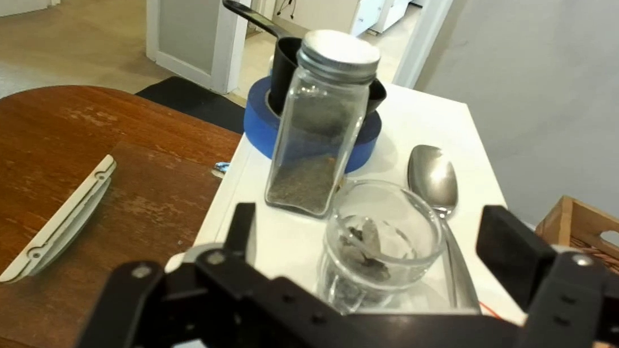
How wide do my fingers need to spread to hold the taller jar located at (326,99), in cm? 4.2
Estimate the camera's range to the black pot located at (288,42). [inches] 12.4
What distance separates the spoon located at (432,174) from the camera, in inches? 11.7
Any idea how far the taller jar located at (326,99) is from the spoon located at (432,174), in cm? 12.5
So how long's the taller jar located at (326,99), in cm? 10.8
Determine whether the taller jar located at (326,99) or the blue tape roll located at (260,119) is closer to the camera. taller jar
